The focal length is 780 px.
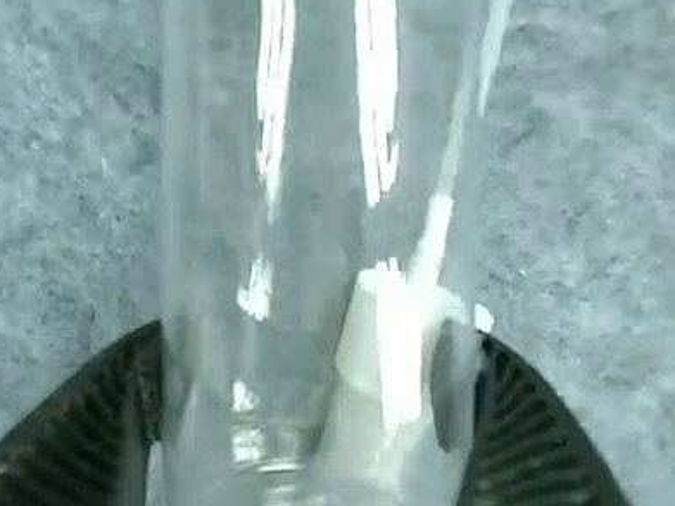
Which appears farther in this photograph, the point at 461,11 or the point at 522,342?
the point at 522,342

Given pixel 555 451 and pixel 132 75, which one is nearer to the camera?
pixel 555 451

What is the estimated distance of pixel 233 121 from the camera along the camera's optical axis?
0.408ft

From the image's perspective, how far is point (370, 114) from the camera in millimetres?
124

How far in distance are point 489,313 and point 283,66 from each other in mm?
57

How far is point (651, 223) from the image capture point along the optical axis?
142mm

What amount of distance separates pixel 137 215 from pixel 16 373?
0.038 m

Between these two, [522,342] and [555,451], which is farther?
[522,342]

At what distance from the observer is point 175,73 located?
126 millimetres

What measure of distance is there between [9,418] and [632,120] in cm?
12.5

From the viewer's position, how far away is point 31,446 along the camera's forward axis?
9.3 centimetres

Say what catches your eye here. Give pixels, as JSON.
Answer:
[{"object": "clear bottle", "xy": [320, 99]}]

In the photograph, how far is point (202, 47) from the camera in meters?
0.123

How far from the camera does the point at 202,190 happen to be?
0.128m

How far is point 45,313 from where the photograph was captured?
14.0 centimetres

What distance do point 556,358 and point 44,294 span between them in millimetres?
94

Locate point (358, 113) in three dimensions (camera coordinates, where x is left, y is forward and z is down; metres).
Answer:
(-0.003, 0.124, -0.022)

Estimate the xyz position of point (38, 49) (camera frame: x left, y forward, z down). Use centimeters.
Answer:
(5.1, 12.8, -3.5)
